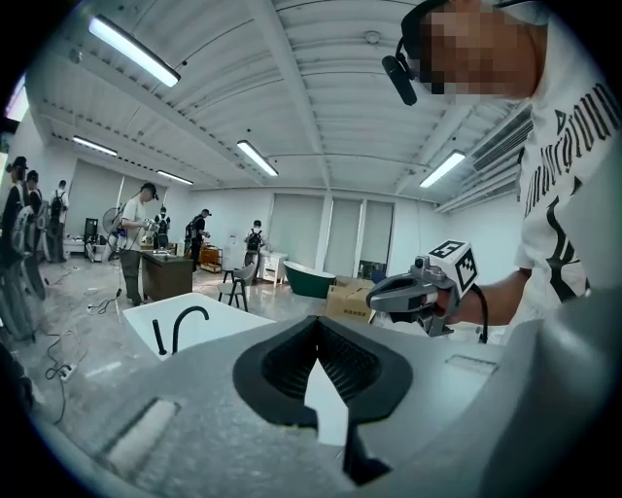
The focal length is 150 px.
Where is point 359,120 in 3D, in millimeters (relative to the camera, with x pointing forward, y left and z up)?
(1577, -623, 1694)

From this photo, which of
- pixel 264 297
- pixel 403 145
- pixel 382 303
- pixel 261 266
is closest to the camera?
pixel 382 303

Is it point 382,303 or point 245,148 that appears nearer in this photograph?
point 382,303

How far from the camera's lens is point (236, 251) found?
415.5 cm

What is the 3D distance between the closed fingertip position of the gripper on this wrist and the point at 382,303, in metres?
0.12

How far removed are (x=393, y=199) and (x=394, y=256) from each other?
1508mm

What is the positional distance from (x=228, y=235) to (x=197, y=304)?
3.60 meters

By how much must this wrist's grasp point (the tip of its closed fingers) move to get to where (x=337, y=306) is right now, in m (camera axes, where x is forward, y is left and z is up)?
(2.201, -0.404, -0.964)

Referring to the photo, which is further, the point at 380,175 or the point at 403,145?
the point at 380,175

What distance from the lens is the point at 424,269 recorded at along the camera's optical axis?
0.712 ft

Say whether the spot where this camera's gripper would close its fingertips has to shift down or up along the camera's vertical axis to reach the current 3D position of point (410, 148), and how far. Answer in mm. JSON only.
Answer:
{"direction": "up", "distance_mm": 1614}

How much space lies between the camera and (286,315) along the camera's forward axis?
233.4cm

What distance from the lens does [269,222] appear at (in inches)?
166.32

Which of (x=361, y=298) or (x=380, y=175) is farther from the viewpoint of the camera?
(x=380, y=175)

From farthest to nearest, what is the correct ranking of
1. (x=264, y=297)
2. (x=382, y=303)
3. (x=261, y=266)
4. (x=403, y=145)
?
(x=261, y=266), (x=264, y=297), (x=403, y=145), (x=382, y=303)

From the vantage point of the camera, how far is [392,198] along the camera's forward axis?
3.57 m

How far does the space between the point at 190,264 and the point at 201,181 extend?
12.578 ft

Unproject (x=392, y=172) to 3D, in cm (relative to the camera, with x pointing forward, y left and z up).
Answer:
(270.0, -167.3, 154.2)

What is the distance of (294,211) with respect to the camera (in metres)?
4.18

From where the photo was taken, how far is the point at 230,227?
437.4 centimetres

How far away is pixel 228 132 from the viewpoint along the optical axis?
6.535 feet

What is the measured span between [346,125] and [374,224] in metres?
2.64

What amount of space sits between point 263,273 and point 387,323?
309.3cm

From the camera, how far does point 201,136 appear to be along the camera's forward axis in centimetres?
184.8

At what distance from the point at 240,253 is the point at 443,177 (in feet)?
17.76

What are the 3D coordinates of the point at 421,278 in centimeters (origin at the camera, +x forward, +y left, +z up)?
(21.4, -18.4, -5.7)

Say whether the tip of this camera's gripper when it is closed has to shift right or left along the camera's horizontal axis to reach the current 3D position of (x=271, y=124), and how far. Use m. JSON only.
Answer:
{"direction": "left", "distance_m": 0.646}
